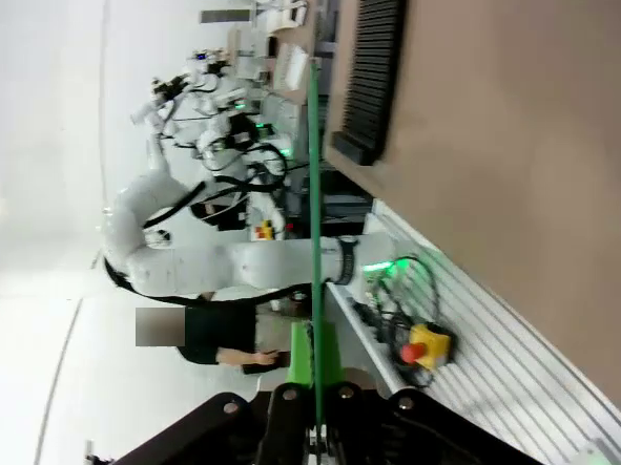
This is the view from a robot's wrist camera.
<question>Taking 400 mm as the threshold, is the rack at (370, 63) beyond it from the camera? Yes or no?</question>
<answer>Yes.</answer>
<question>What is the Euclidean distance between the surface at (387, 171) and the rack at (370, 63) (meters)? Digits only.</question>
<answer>0.220</answer>
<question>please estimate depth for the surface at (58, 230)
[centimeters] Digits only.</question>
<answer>483.4</answer>
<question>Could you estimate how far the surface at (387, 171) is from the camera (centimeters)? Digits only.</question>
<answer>69.7</answer>
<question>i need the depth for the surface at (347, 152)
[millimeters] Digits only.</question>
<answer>767</answer>
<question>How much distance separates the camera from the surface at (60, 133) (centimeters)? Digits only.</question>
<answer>426.9</answer>
